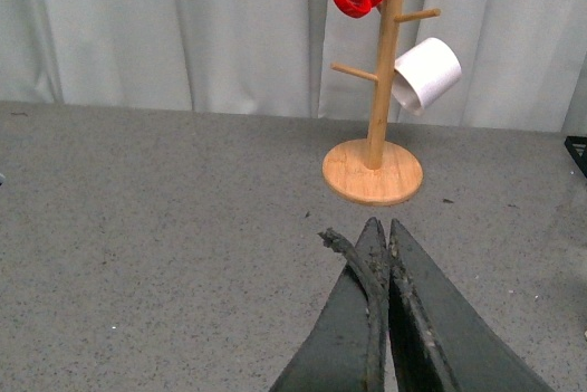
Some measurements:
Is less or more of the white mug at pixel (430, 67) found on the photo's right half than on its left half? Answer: more
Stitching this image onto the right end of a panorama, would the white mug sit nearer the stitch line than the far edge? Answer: no
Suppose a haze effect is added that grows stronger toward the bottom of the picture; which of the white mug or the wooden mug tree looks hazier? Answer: the wooden mug tree
